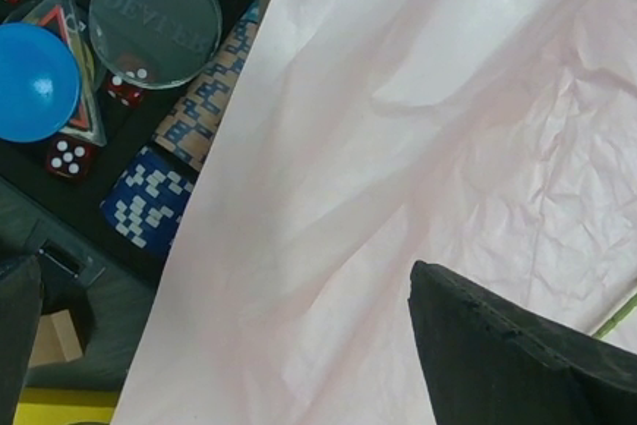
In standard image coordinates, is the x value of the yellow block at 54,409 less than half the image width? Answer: Yes
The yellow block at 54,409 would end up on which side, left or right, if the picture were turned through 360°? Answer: Left
